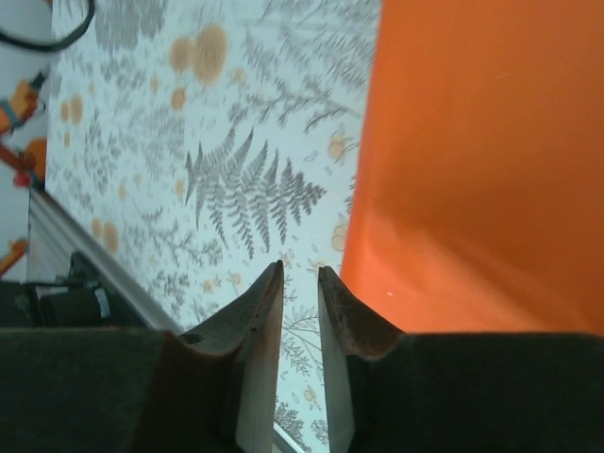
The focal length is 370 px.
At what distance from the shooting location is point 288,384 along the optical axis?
282mm

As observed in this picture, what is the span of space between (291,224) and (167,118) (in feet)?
0.59

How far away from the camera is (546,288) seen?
0.16 m

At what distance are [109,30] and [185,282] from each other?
0.30 meters

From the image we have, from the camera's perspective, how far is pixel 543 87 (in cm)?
14.6

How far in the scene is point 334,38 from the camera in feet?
0.75

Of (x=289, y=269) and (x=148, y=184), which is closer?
(x=289, y=269)

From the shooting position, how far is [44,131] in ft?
2.03

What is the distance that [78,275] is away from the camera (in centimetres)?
50.2

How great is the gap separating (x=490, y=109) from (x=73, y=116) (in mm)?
524

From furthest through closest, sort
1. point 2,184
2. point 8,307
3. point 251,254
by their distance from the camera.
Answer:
point 2,184, point 8,307, point 251,254

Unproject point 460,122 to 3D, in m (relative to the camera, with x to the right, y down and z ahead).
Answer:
(0.070, -0.046, 0.166)

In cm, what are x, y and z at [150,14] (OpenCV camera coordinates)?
(-14.9, -20.4, 35.6)

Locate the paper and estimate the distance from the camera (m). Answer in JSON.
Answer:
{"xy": [482, 151], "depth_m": 0.164}

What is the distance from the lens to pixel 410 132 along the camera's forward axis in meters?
0.18

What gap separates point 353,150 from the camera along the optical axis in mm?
228

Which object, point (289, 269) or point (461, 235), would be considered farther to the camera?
point (289, 269)

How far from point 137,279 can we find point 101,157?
0.16m
